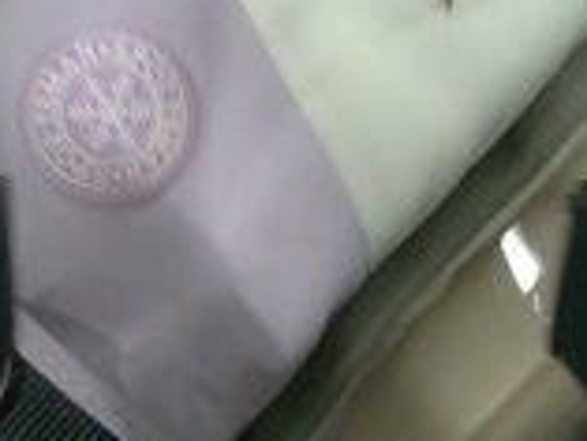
Input: Where along the depth axis is the glove near (252,69), counting from the camera?
Output: about 5.5 in
Input: Give me the depth of pixel (200,327).
Output: about 5.2 in
Input: what depth is pixel (416,80) at
Output: about 5.6 in
Input: What's the z-distance of pixel (323,1) from the camera?
Output: about 5.7 in
Input: From where this photo was taken, how far away is pixel (80,128)?
Output: about 5.2 in
Input: How far is pixel (218,128) from me, looking through this camera?
Output: about 5.5 in
